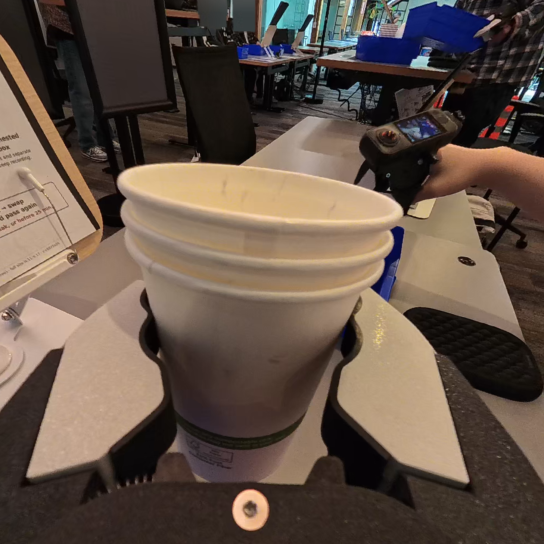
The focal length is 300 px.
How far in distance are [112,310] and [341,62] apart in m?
1.944

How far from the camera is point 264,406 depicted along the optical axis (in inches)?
3.90

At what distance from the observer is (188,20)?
2561 mm

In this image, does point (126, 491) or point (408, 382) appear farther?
point (408, 382)

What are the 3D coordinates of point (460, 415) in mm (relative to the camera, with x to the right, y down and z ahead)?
(44, 34, 71)

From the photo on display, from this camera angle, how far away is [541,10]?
1505 millimetres

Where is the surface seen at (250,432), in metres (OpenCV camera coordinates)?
(-0.009, 0.061, 0.106)

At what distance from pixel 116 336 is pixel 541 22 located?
86.38 inches

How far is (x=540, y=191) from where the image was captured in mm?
391

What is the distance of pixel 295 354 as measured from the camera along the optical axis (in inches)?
3.50

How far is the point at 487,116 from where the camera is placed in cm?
188.7

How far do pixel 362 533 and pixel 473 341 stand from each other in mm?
503

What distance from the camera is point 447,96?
6.275ft

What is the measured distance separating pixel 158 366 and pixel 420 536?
65 millimetres

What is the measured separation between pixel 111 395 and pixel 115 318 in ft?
0.108

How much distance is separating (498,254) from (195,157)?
257.5 cm

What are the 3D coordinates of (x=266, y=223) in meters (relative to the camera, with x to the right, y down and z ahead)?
(-0.002, -0.010, 0.065)

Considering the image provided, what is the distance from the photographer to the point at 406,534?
0.045 metres

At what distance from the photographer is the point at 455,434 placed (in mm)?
65
